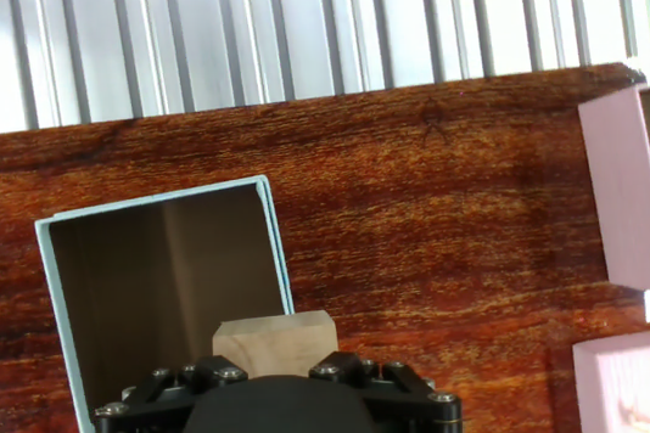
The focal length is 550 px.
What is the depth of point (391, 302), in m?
0.45
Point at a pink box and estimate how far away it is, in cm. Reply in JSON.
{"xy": [622, 117], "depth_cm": 39.3}
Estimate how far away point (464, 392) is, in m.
0.45
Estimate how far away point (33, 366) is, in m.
0.43
